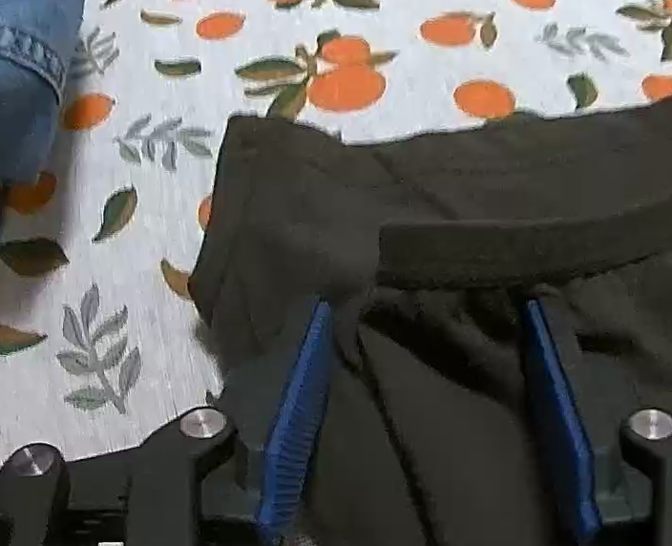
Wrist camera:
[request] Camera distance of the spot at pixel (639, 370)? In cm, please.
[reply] Approximately 11.8 centimetres.
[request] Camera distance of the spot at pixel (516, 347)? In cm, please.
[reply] Approximately 11.8 centimetres.
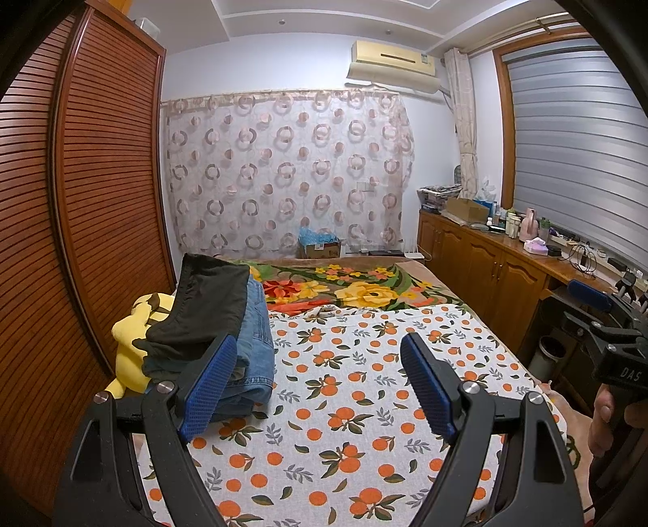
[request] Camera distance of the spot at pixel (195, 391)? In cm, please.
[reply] Approximately 7.1 centimetres.
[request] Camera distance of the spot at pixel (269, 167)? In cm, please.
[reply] Approximately 190.3 centimetres.
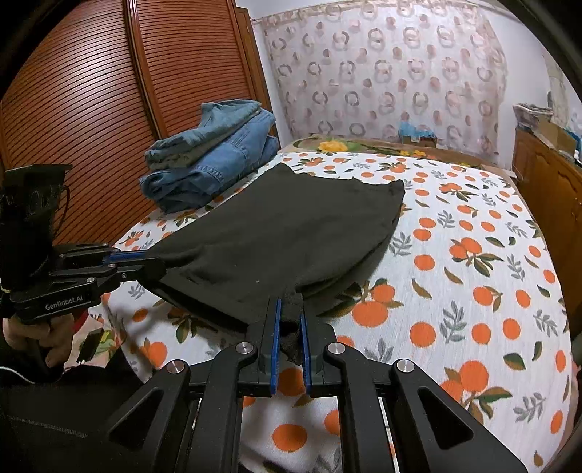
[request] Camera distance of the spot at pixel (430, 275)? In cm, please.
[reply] Approximately 17.7 centimetres.
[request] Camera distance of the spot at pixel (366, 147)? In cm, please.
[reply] Approximately 121.9 centimetres.
